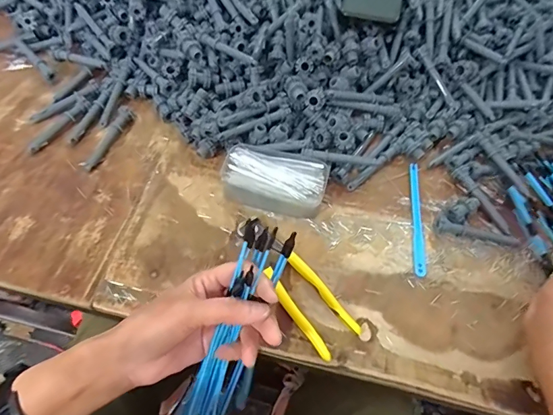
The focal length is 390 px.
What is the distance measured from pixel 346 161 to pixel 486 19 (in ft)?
0.97

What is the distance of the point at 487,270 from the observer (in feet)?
1.43

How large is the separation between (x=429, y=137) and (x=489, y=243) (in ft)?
0.50

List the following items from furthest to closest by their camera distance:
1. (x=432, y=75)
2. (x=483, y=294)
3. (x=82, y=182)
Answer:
(x=432, y=75) → (x=82, y=182) → (x=483, y=294)

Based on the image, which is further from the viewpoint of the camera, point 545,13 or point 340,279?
point 545,13

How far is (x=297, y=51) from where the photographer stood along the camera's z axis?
517 mm

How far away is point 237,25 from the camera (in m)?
0.53

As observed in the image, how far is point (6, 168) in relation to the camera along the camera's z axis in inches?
18.99

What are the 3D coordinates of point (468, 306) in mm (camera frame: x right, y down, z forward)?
(203, 105, 417)

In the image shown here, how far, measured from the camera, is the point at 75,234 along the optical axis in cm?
44.2

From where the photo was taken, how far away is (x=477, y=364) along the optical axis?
0.39m

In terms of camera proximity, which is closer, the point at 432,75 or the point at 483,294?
the point at 483,294

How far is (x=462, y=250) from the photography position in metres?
0.45

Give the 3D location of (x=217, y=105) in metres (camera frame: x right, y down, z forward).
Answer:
(-0.075, -0.129, 0.499)

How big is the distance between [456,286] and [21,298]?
106.6 centimetres

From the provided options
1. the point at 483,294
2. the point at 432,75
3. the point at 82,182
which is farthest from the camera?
the point at 432,75

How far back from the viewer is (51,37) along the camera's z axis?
1.958 ft

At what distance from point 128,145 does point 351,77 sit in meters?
0.30

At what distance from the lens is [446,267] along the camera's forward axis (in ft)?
1.43

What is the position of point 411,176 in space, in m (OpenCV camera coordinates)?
(0.166, -0.039, 0.487)

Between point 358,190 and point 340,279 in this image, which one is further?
point 358,190

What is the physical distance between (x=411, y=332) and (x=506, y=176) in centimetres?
23.5

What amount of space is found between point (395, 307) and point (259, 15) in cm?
41.8
